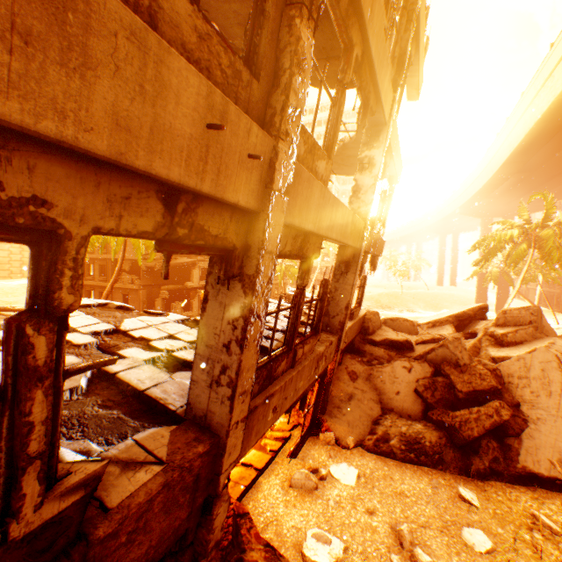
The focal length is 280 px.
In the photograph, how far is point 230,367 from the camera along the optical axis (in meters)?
2.87

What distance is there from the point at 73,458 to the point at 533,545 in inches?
272

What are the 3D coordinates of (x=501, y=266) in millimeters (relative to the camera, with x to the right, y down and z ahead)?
(29792, -1955, 37906)

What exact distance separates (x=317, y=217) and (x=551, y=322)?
4449cm

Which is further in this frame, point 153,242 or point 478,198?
point 478,198

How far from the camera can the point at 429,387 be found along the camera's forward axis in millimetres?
7848

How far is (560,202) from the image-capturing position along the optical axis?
45438 millimetres

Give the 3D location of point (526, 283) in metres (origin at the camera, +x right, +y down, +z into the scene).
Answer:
(29.12, 0.26, 33.34)

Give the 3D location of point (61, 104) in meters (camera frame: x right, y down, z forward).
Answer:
(-0.89, -0.72, 1.14)

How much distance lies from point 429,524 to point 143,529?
548cm

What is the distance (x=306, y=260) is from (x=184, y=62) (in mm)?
3173

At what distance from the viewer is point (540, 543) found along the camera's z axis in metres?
4.95

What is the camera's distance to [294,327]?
15.3ft

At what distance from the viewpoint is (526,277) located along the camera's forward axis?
111ft

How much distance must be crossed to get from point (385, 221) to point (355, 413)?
736cm

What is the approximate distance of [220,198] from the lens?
2115mm

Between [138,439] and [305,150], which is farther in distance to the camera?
[305,150]

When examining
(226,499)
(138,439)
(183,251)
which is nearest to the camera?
(183,251)

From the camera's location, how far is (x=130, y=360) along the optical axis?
13.5 ft

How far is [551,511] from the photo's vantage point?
18.2 ft

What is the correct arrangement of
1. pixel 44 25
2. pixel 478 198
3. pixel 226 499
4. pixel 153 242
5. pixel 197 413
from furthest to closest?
pixel 478 198, pixel 153 242, pixel 226 499, pixel 197 413, pixel 44 25

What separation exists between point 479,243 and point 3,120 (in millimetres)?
30808

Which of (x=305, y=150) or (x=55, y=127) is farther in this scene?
(x=305, y=150)
